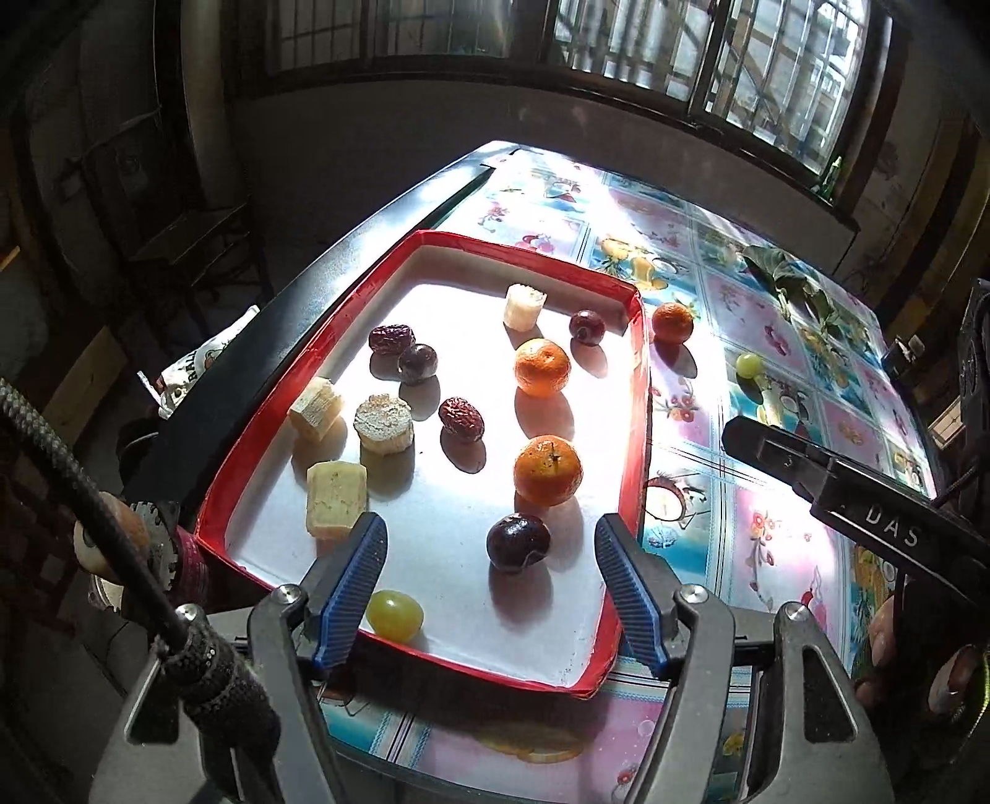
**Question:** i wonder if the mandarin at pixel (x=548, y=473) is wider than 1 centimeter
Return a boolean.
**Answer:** True

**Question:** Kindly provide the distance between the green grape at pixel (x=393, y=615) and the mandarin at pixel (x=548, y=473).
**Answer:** 9.8 centimeters

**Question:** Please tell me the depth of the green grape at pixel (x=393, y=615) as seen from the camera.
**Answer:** 14.6 centimeters

